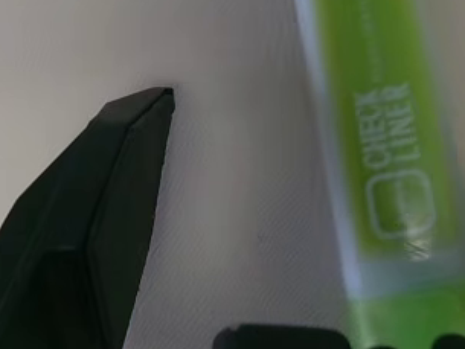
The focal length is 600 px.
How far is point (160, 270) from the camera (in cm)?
11.8
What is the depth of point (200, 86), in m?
0.12
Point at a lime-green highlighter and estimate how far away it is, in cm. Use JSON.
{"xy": [409, 256], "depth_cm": 10.9}
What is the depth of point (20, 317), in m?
0.07
